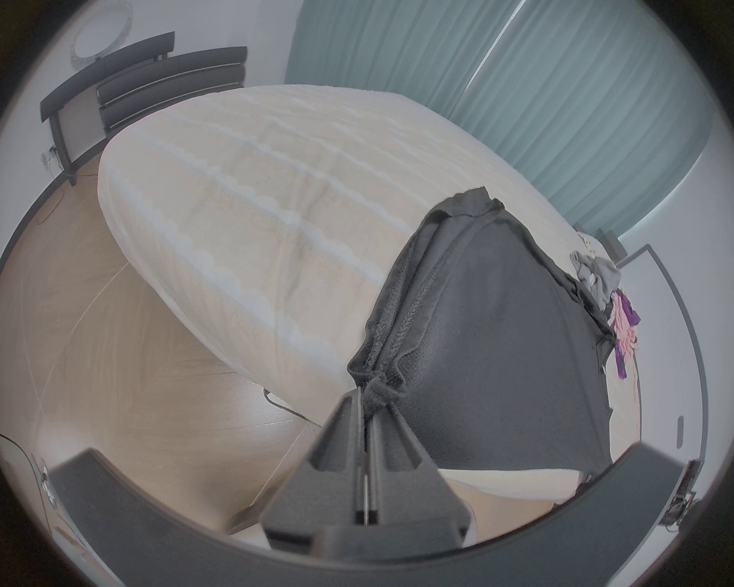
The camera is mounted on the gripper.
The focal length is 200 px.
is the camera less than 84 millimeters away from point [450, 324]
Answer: no
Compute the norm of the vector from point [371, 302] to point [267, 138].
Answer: 263 millimeters
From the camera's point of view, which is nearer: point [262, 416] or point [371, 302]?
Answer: point [371, 302]
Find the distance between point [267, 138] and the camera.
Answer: 209 millimeters
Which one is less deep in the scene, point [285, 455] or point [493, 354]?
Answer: point [493, 354]
